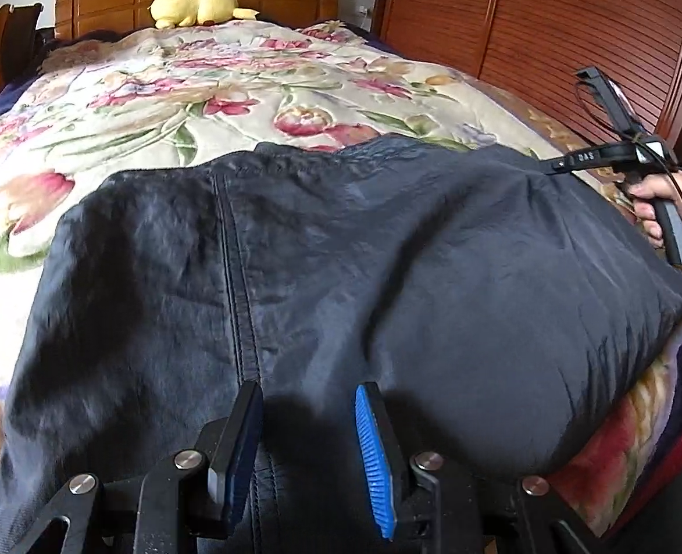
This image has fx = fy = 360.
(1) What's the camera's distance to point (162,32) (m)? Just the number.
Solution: 1.060
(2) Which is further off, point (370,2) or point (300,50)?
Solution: point (370,2)
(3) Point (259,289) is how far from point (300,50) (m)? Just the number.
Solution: 1.083
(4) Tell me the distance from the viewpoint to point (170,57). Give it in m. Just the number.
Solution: 0.849
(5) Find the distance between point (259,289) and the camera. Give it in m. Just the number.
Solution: 0.164
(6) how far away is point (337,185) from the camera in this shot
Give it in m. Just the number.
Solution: 0.239
